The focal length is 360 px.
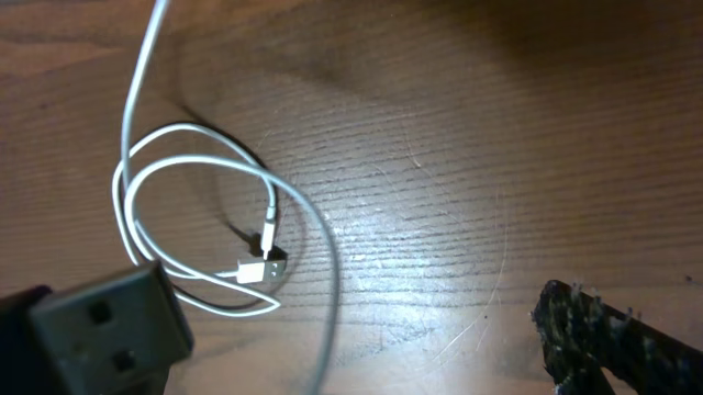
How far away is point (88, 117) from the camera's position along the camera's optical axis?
0.189 metres

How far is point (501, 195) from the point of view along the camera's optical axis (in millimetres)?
172

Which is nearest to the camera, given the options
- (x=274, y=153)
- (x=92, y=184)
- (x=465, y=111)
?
(x=465, y=111)

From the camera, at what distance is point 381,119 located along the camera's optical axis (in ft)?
0.549

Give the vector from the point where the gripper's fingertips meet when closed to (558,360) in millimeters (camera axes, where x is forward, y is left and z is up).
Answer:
(-10, -51, -5)

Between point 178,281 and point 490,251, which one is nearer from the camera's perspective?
point 490,251

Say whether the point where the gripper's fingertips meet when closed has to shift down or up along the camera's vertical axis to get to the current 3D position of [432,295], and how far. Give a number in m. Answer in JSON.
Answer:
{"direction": "down", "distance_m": 0.021}

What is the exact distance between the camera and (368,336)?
0.215m

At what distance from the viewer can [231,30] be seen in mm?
162

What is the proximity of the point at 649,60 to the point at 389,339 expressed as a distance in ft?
0.610

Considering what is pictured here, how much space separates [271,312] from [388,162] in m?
0.119

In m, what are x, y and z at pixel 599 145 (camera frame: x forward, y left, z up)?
(0.158, -0.112, 0.022)

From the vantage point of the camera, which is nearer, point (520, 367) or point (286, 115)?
point (286, 115)

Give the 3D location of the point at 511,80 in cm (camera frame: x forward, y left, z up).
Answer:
(15.3, -7.1, 5.0)

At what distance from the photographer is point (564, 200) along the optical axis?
16.9cm

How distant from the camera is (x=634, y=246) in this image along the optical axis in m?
0.172

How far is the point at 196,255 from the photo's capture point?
0.211m

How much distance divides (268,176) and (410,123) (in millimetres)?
76

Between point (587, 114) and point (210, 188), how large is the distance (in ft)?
0.611

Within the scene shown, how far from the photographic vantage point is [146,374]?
0.266ft

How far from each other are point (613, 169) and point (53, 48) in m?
0.277

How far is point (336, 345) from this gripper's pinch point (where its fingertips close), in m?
0.139

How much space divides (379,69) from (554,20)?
0.073m

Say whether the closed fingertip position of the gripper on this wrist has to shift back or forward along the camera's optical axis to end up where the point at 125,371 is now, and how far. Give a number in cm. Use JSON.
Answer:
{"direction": "back", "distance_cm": 2.1}

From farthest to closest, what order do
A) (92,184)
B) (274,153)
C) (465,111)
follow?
(92,184)
(274,153)
(465,111)

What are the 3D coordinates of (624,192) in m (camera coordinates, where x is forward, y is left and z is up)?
(0.163, -0.128, 0.001)

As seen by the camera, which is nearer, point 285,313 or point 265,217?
point 265,217
